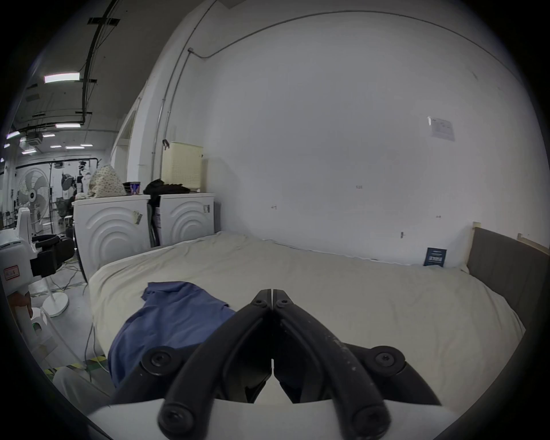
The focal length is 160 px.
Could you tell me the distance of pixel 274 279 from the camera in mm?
661

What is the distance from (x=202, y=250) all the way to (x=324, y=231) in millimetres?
835

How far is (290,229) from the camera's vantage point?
1.271 meters

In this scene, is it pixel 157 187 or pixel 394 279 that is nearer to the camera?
pixel 394 279

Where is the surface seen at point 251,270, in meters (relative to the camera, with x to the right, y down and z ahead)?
(-0.111, 0.233, 0.725)

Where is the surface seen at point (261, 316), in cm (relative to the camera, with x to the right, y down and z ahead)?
(-0.7, 5.0, 7.6)

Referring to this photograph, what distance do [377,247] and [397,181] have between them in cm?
46.5

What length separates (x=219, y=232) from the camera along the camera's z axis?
1309 millimetres

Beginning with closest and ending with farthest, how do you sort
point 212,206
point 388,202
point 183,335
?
point 183,335
point 388,202
point 212,206

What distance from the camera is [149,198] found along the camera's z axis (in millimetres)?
923

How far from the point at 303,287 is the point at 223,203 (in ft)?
4.145

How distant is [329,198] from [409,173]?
603 millimetres

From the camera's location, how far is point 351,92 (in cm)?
88.8

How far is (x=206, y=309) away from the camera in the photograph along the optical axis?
0.425m

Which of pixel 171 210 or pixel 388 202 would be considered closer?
pixel 388 202

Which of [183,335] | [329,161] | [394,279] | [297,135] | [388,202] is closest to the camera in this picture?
[183,335]

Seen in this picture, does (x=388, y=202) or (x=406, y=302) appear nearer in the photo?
(x=406, y=302)

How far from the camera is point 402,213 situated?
862mm

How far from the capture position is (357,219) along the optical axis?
101.7 centimetres

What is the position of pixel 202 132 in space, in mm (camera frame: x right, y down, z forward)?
(-892, -1082, 1689)

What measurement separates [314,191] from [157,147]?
6.368 feet

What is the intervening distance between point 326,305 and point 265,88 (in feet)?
5.652

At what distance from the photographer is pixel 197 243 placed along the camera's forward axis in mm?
1031
